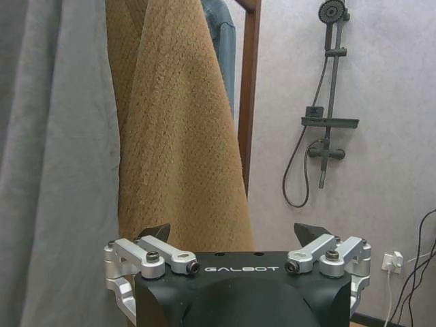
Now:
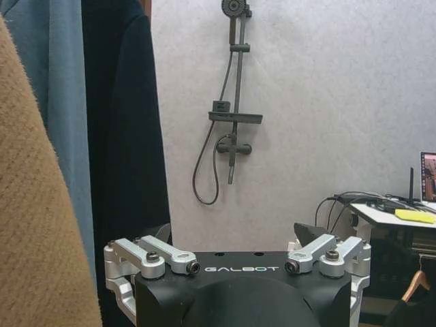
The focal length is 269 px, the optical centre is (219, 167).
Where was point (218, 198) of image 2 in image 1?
[308, 202]
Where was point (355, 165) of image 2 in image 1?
out of view
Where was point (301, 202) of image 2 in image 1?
[401, 212]
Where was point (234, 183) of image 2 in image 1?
[325, 188]
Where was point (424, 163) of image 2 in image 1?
out of view
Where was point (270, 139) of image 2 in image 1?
[366, 144]
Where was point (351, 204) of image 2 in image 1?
out of view
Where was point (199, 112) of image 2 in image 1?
[291, 118]
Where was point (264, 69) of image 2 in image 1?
[362, 72]
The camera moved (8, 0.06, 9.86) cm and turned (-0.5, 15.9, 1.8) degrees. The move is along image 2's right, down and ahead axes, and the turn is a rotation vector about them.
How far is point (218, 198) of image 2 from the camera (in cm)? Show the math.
Same point in image 1: (308, 202)
Lens distortion: small
Corrected for the turn = (308, 202) rotated by (0.5, -15.9, -1.8) degrees = (231, 196)
Shift in x = 231 - 218 = 13 px
Pixels from centre = 231 - 219 = 12 px
Depth = (focal length * move right - pixels from centre * move ahead) / shift = (269 * 8 - 12 * 9.86) / 13 = (2152 - 118.32) / 13 = 2033.68 / 13 = 156.4 cm
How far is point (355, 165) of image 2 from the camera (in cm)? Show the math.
Same point in image 1: out of view, so can't triangulate
Depth by eye ≈ 146.0 cm
